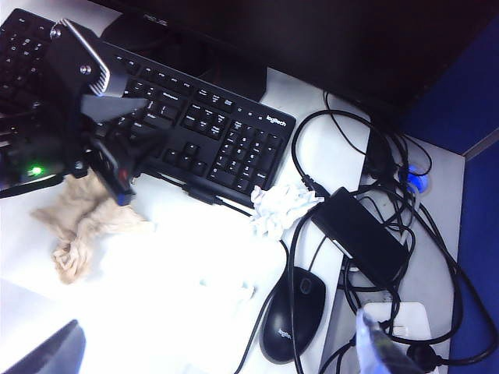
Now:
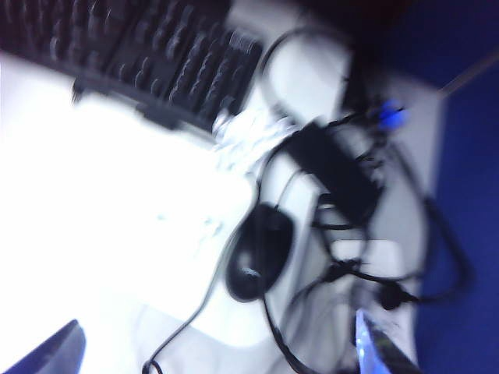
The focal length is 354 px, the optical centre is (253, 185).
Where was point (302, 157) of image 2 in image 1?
[329, 223]
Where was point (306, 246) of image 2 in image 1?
[337, 309]
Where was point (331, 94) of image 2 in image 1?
[357, 163]
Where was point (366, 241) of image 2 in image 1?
[397, 304]
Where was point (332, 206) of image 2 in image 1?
[360, 270]
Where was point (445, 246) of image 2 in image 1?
[477, 308]
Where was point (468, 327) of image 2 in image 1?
out of view
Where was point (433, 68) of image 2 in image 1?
[450, 136]
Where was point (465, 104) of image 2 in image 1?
[485, 168]
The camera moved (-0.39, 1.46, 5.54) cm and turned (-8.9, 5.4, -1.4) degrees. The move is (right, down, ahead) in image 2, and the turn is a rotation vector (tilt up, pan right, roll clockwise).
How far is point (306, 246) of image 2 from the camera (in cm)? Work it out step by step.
In image 1: (337, 309)
Lens distortion: small
Corrected for the turn = (337, 309) rotated by (8.9, -5.4, 1.4) degrees = (298, 250)
Shift in x = 298 - 306 = -8 px, too small to triangulate
Depth ≈ 46.9 cm
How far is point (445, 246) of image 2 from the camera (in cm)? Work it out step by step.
In image 1: (477, 308)
Lens distortion: small
Corrected for the turn = (477, 308) rotated by (8.9, -5.4, 1.4) degrees = (423, 249)
Shift in x = 423 - 445 = -22 px
Pixels from centre = 423 - 253 = 170 px
Depth = (focal length · move right - pixels from centre · move ahead) / shift = (354 · (-0.39) - 170 · 5.54) / (-22) = (-138.06 - 941.8) / (-22) = -1079.86 / (-22) = 49.1 cm
